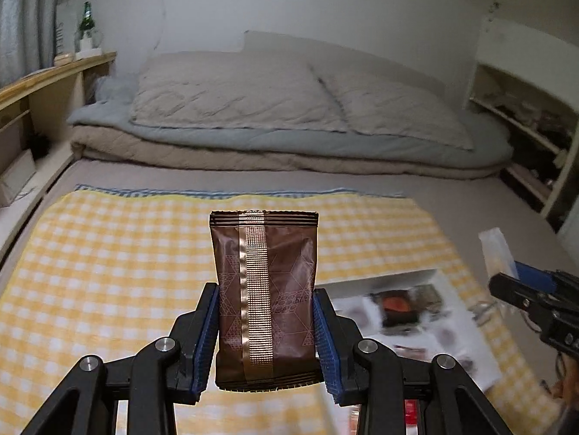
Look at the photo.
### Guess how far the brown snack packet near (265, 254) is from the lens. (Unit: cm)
About 10.3 centimetres from the camera.

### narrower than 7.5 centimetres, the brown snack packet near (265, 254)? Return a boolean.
True

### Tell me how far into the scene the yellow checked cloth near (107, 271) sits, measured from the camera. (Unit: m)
It's 0.416 metres away.

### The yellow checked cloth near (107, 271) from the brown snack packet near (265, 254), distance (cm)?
It's about 41.8 centimetres.

